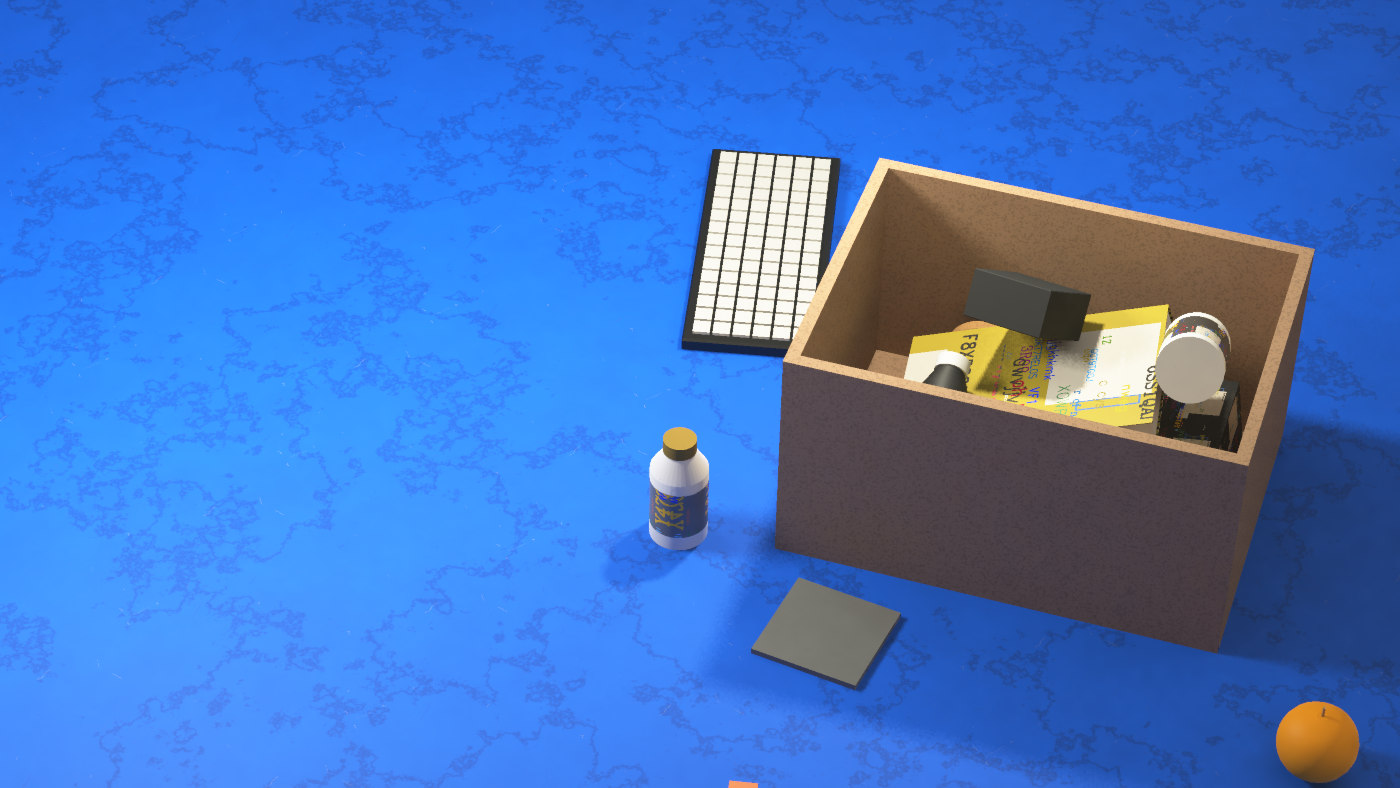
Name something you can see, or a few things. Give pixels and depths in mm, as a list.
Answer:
- box (1027,304): 2982 mm
- keyboard (759,250): 3342 mm

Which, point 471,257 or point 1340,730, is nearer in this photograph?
point 1340,730

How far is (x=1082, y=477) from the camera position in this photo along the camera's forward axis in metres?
2.884

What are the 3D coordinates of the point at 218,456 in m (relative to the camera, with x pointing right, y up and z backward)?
(-0.439, -0.057, -3.132)

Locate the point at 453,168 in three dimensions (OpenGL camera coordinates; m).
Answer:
(-0.248, 0.227, -3.460)

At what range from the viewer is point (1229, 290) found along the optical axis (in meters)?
3.078

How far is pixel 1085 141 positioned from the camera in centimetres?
351.1

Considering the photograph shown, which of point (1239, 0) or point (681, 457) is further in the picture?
point (1239, 0)

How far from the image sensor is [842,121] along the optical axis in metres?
3.530

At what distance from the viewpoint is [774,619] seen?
9.771 ft

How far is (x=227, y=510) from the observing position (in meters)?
3.078

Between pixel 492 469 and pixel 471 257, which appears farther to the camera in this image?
pixel 471 257

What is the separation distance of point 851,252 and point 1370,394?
1.792 feet

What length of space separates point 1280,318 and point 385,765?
2.807 feet

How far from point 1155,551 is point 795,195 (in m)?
0.664

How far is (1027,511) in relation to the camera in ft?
9.608

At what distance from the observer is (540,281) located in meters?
3.328

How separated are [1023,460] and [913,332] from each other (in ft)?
1.181
